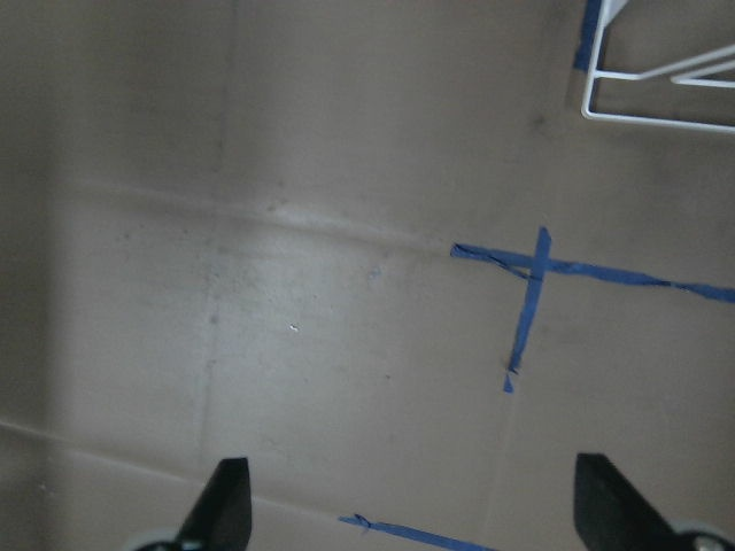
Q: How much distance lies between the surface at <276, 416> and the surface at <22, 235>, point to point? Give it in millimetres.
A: Around 272 mm.
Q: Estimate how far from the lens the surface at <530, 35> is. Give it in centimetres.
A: About 36.5 cm.
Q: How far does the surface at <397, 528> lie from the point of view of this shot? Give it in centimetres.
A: 44.4 cm, roughly.
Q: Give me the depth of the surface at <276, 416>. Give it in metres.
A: The surface at <276, 416> sits about 0.448 m away.
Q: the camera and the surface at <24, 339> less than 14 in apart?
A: no
